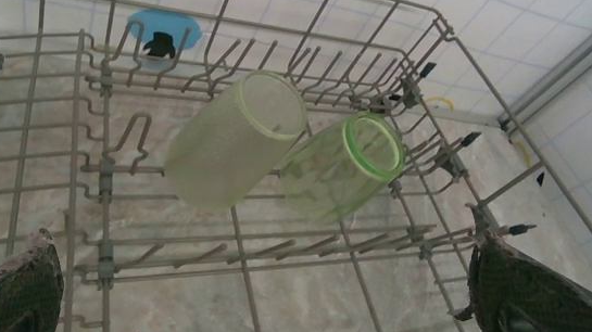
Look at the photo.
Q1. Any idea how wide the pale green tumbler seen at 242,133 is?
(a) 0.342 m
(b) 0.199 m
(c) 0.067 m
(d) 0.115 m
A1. c

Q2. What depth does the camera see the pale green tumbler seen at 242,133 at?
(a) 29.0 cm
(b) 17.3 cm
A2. a

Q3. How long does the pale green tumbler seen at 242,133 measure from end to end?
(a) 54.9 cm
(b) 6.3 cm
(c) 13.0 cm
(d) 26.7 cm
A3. c

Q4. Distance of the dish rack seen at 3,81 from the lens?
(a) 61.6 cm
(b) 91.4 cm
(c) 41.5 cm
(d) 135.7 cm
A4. c

